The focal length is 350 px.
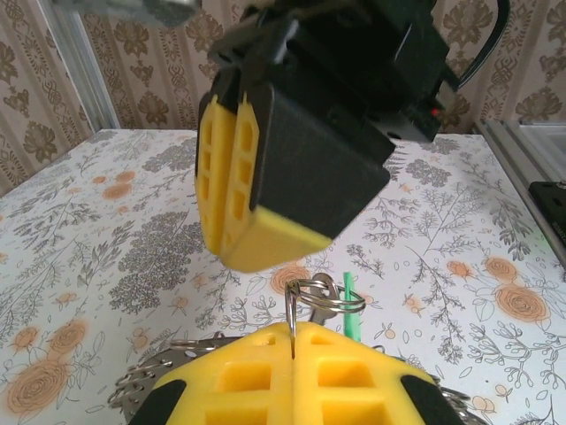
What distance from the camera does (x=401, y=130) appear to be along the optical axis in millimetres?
128

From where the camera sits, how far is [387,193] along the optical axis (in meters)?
0.44

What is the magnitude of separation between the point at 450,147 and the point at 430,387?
0.54 m

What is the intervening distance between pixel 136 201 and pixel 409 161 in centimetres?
38.8

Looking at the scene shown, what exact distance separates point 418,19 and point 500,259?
312 mm

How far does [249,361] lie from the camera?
71 millimetres

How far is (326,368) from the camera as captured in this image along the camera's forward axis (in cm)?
7.1

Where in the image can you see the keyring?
(292, 312)

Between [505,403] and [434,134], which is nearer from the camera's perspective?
[434,134]

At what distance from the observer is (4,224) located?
442 mm

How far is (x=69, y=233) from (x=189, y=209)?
0.482 ft

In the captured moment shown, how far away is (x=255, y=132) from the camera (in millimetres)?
108

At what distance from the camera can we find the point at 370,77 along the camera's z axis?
0.357 feet

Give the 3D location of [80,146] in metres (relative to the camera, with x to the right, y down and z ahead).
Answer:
(-0.375, -0.122, 0.625)

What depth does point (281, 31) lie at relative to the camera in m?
0.10

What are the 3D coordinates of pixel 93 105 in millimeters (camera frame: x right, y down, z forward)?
(-393, -219, 697)

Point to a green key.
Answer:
(352, 327)

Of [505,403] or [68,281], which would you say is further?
[68,281]

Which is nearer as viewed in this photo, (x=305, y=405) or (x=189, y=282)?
(x=305, y=405)
